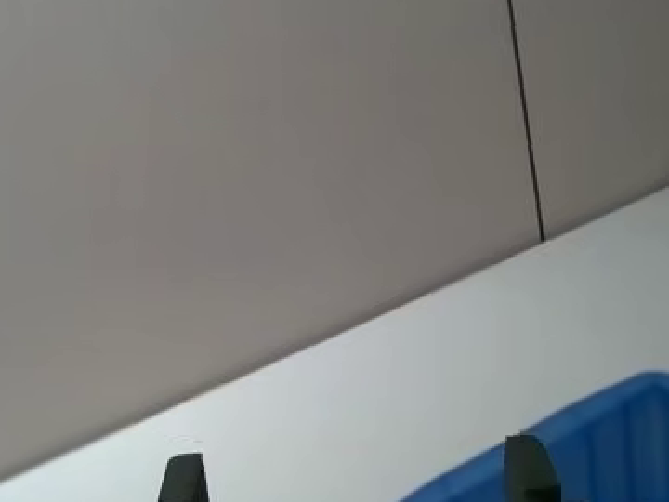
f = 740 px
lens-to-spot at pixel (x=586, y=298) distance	0.561 m.
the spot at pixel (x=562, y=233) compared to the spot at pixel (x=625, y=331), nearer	The spot at pixel (x=625, y=331).
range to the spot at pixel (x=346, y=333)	0.575 m.
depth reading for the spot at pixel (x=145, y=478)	0.471 m.
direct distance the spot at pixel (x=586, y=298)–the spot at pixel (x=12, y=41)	0.438 m.
